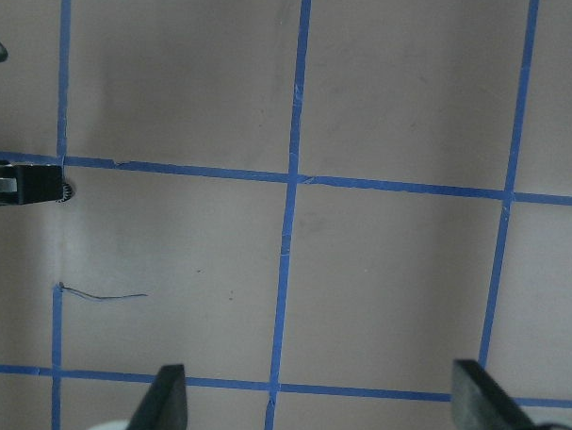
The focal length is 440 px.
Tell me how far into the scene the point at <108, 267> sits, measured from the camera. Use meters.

0.479 meters.

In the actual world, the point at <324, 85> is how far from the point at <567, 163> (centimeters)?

28.0 centimeters.

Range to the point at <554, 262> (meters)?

0.493 meters.

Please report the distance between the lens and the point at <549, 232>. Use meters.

0.488 meters.

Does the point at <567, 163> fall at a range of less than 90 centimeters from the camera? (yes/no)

Yes.

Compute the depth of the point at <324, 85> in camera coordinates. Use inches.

18.1 inches.

